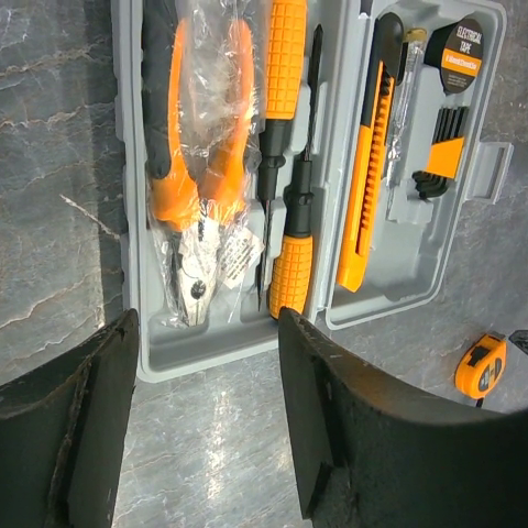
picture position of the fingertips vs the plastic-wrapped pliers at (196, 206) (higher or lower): lower
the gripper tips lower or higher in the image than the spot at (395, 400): higher
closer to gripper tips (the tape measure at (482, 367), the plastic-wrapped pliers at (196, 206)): the plastic-wrapped pliers
